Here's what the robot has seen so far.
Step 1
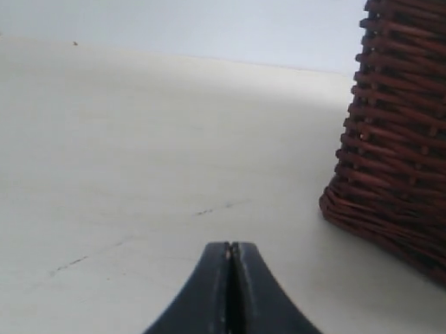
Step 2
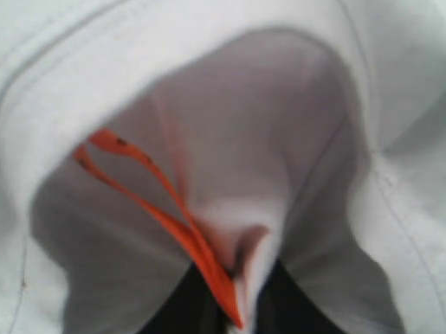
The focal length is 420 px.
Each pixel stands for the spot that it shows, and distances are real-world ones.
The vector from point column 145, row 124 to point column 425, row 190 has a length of 7.8 cm.
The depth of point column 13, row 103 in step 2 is 10.5 cm.
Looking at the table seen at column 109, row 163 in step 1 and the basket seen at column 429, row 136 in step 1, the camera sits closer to the basket.
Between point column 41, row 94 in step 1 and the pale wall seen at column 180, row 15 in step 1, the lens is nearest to point column 41, row 94 in step 1.
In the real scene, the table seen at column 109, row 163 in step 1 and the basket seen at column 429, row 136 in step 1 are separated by 26.4 cm, point to point.
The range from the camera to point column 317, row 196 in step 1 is 37.6 cm.
